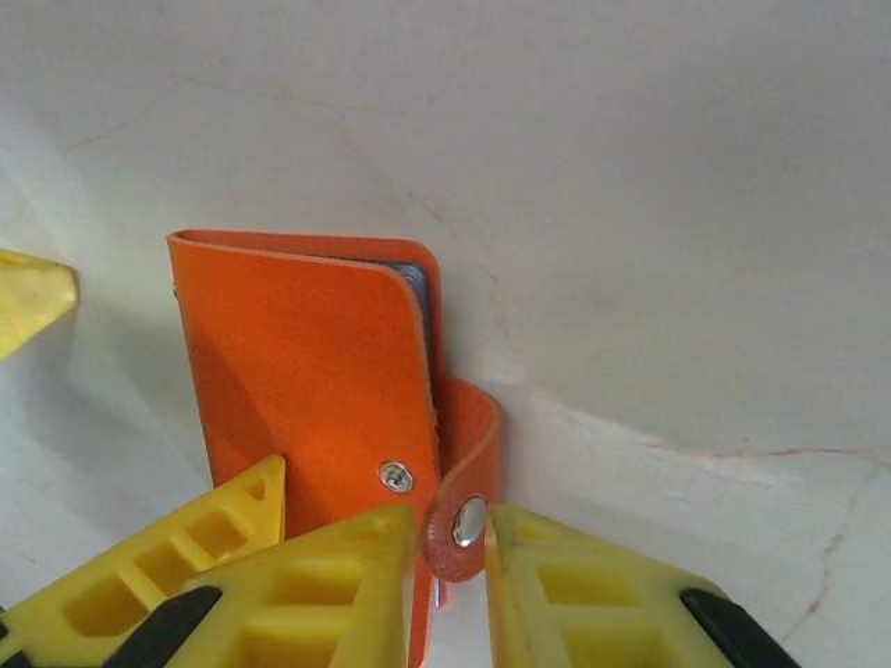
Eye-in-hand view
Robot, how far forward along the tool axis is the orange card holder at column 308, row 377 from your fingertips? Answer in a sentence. The forward offset of the orange card holder at column 308, row 377 from the gripper's fingertips along the gripper's axis is 3.6cm.
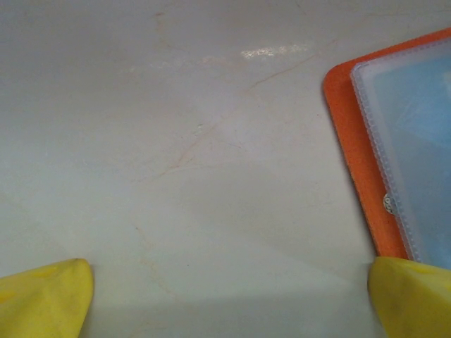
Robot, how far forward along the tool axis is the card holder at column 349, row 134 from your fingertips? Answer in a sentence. The forward offset of the card holder at column 349, row 134 from the gripper's fingertips along the gripper's axis is 2.4cm.
